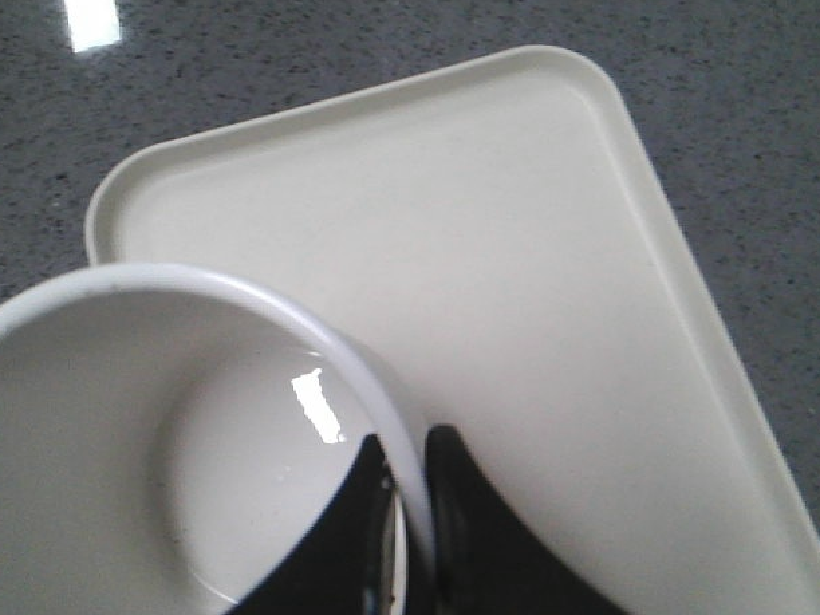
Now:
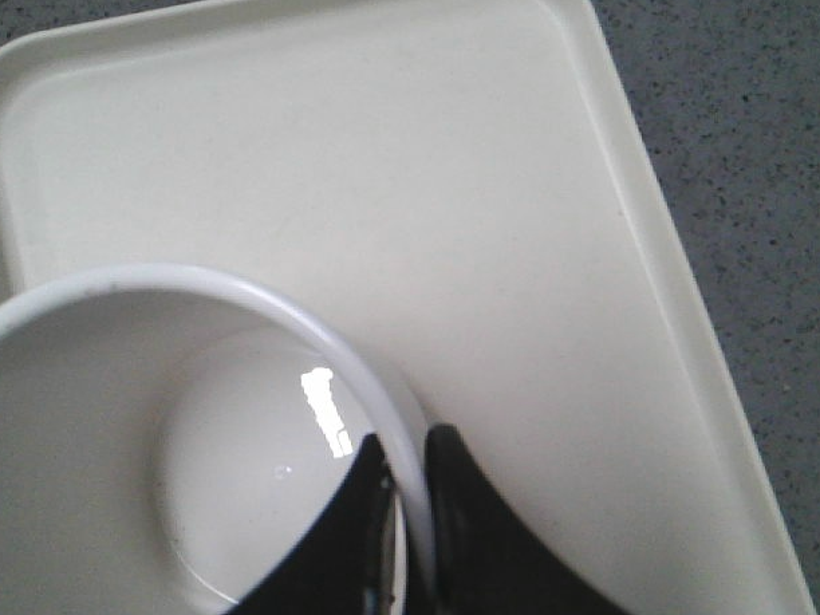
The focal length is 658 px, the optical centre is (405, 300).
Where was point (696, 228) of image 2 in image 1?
[720, 274]
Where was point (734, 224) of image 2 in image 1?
[754, 267]
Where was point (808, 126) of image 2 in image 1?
[816, 177]
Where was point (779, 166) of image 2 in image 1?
[792, 214]
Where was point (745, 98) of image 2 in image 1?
[757, 156]
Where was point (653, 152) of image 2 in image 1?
[677, 209]
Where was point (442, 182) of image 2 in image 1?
[494, 246]
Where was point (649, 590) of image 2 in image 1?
[699, 597]
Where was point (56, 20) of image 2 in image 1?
[167, 131]
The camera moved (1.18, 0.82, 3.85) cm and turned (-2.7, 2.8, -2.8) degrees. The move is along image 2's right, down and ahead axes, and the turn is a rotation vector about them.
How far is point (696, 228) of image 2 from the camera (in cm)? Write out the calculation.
Match in image 1: (720, 274)
Lens distortion: small
Corrected for the turn = (720, 274) rotated by (2.7, -2.8, 2.8) degrees = (684, 258)
Parallax in y = 258 - 228 = 30 px
Pixels from centre = 258 - 300 = -42 px
Depth = (focal length × move down - pixels from centre × move ahead) / parallax = (658 × 0.82 - (-42) × 3.85) / 30 = (539.56 - (-161.7)) / 30 = 701.26 / 30 = 23.4 cm
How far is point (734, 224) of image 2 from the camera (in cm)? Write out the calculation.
Match in image 1: (754, 267)
Lens distortion: small
Corrected for the turn = (754, 267) rotated by (2.7, -2.8, 2.8) degrees = (717, 253)
Parallax in y = 253 - 224 = 29 px
Pixels from centre = 253 - 300 = -47 px
Depth = (focal length × move down - pixels from centre × move ahead) / parallax = (658 × 0.82 - (-47) × 3.85) / 29 = (539.56 - (-180.95)) / 29 = 720.51 / 29 = 24.8 cm
